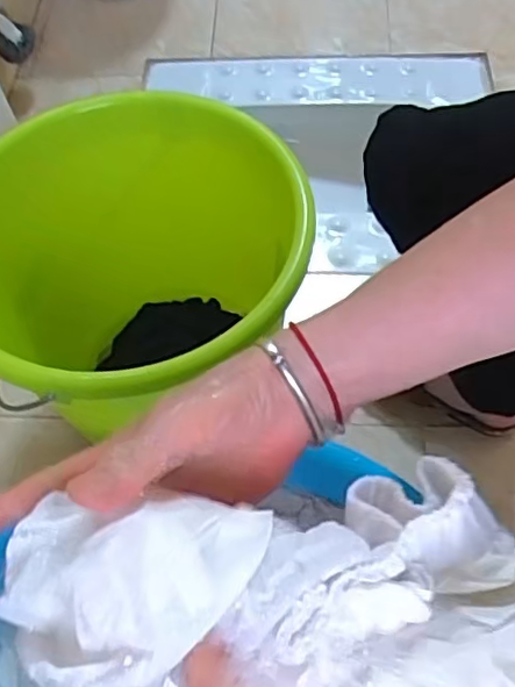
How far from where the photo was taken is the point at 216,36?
111.6 cm

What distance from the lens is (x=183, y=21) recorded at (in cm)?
111.5

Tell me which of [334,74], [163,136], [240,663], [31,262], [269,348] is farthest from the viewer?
[334,74]

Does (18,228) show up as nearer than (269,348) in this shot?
No

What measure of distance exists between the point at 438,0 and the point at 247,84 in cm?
45.8

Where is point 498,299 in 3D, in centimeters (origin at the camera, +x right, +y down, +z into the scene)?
(11.0, -2.1, 31.5)

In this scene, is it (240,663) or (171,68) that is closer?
(240,663)

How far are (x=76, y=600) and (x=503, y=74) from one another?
41.64 inches

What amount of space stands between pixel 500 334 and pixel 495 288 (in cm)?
2.4

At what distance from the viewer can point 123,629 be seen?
270 millimetres

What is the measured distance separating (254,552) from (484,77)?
0.995 m

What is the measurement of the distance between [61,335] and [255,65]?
572mm

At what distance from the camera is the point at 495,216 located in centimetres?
31.3

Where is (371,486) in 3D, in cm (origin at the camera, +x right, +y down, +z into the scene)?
(5.2, 6.4, 31.9)

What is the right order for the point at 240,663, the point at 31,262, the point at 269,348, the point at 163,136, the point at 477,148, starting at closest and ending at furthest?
the point at 240,663 → the point at 269,348 → the point at 477,148 → the point at 163,136 → the point at 31,262

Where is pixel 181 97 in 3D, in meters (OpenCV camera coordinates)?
(-0.070, -0.227, 0.620)

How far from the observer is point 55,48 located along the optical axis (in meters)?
1.112

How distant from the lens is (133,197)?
70.7 centimetres

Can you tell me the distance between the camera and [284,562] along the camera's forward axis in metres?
0.281

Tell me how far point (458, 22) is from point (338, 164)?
1.048ft

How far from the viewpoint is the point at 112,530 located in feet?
0.902

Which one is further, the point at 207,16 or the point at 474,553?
the point at 207,16

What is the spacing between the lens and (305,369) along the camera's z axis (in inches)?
13.11
